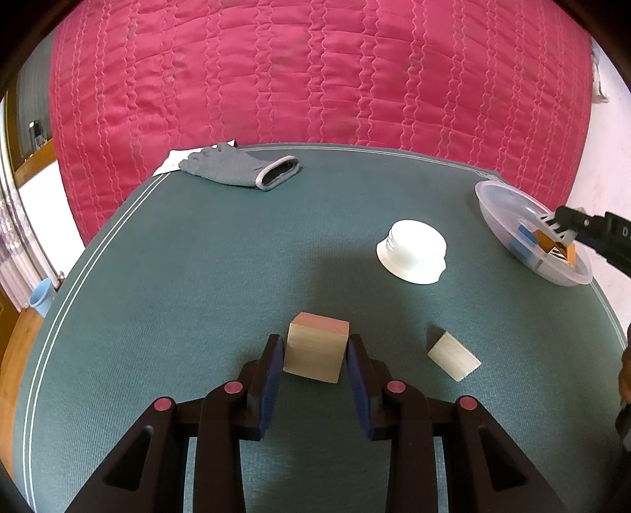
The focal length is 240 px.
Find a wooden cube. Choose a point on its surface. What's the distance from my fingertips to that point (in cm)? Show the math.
Where the fingertips would meet: pixel (316, 340), depth ≈ 13.1 cm
Wooden cube: pixel (315, 357), depth ≈ 11.6 cm
Forward = object depth − fingertip depth = 11.6 − 13.1 = -1.5 cm
Right of the fingertips ≈ 0.0 cm
Down from the fingertips ≈ 0.5 cm
Distance = √(forward² + right² + down²) = √((-1.5)² + 0.0² + 0.5²) = 1.6 cm
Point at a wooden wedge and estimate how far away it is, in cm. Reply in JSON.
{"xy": [453, 356], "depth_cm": 12.3}
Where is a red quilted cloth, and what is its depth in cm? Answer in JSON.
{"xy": [315, 79], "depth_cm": 34.3}
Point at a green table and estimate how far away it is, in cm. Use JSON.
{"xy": [197, 276], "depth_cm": 17.6}
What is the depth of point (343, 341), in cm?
11.2
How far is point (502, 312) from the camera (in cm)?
16.2
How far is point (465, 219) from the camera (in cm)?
26.3
